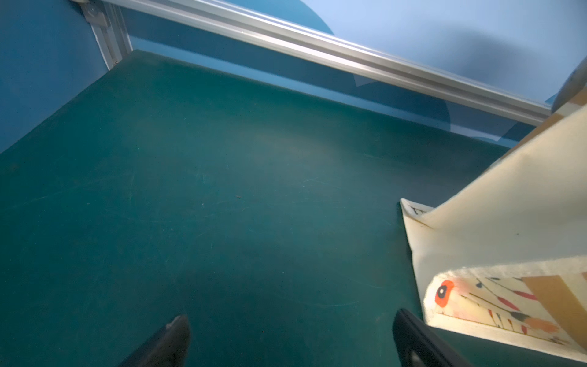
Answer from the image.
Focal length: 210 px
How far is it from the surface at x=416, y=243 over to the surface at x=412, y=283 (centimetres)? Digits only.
4.1
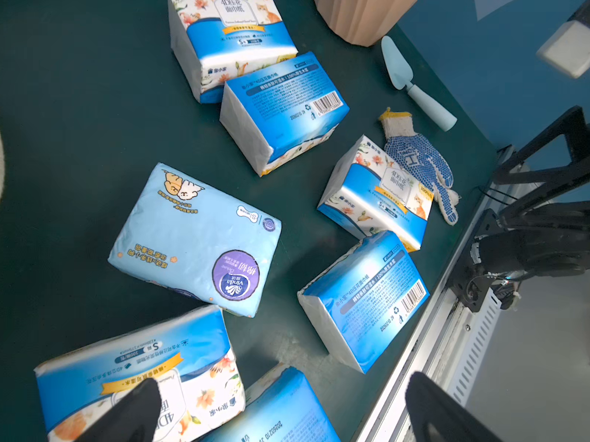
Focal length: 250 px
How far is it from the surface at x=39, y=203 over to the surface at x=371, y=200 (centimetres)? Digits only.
34.6
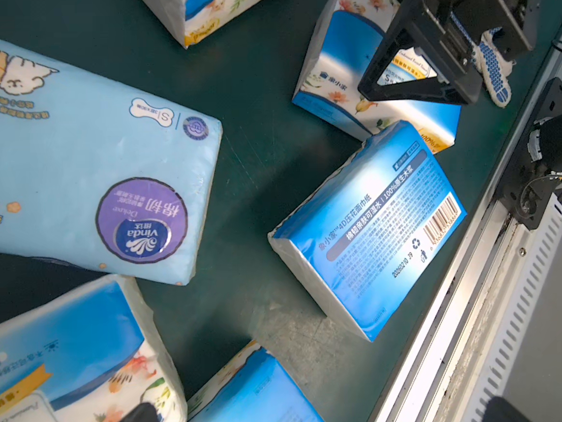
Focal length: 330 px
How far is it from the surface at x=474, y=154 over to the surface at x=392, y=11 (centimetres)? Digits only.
18.8
